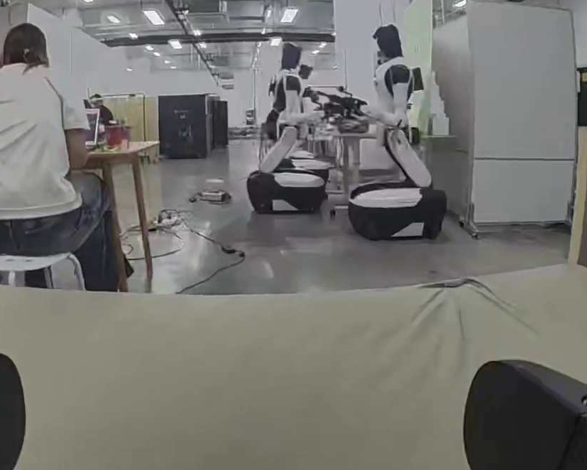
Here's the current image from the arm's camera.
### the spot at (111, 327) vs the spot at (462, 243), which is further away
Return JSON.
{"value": "spot at (462, 243)"}

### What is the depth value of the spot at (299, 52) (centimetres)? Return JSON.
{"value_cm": 348}

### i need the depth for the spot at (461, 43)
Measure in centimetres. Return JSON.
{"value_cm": 279}

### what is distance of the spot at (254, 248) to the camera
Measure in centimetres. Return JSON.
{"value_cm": 268}

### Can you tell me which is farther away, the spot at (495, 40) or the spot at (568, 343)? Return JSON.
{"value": "spot at (495, 40)"}

